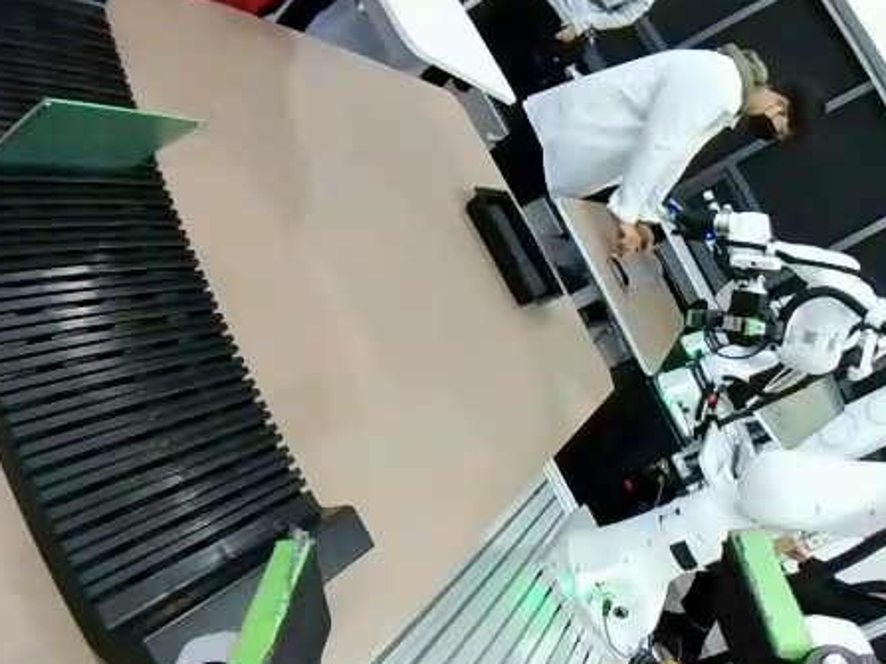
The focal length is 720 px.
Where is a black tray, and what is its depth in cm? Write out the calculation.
Position in the image: (494, 213)
Edges: (481, 189), (543, 301)
Size in pixels = √((543 - 481)² + (301 - 189)²) = 128 px
Physical size ≈ 18.7 cm
Distance from the camera = focal length × physical size / size in pixels = 720 × 18.7 / 128 = 105.2 cm
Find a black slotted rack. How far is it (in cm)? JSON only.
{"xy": [155, 480], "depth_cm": 32.5}
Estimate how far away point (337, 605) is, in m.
0.43
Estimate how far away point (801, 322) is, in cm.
112.4
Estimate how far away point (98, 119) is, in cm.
31.4
